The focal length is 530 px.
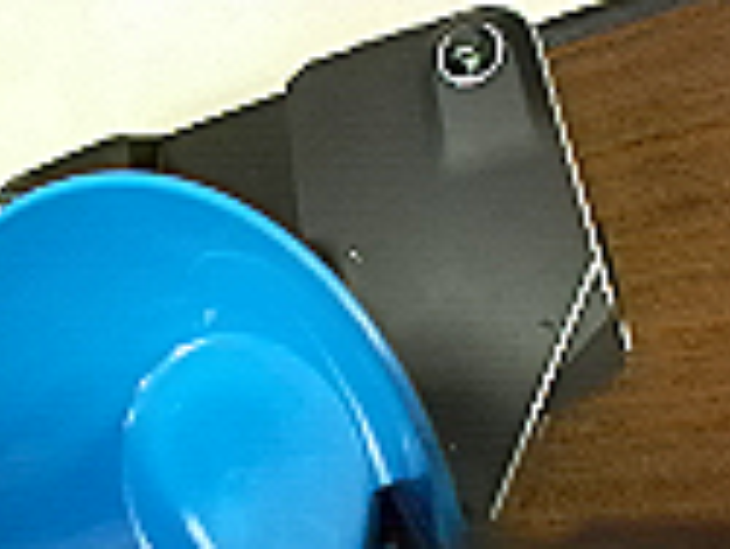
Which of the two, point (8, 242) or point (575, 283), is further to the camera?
point (575, 283)

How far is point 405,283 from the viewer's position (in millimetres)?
431

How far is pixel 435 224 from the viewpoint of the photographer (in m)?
0.43

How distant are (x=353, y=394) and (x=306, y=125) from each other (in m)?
0.39

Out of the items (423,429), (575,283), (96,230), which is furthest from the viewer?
(575,283)

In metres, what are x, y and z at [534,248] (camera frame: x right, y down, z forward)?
(0.126, -0.020, 0.404)

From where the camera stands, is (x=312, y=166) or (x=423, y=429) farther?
(x=312, y=166)

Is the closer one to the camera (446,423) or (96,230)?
(96,230)

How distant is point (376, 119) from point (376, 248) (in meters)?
0.12

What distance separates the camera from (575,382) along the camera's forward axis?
1.313 ft

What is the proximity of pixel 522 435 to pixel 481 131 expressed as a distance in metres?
0.24

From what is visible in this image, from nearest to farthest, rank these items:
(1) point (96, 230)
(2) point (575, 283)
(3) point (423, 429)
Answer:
(3) point (423, 429), (1) point (96, 230), (2) point (575, 283)

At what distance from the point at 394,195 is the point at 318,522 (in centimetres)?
33.0

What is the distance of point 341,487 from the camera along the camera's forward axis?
0.15m

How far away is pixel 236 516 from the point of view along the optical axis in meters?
0.17

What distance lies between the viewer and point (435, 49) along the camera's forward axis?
0.46 m

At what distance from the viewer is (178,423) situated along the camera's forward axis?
179mm

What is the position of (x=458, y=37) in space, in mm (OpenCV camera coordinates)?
(78, -199, 447)

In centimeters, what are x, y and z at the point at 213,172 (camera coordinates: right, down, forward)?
(-16.6, -11.2, 56.8)

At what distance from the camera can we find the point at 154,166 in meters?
0.60

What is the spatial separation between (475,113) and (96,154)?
0.43 metres

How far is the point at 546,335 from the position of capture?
38.1cm

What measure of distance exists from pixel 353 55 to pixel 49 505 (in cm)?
43.8
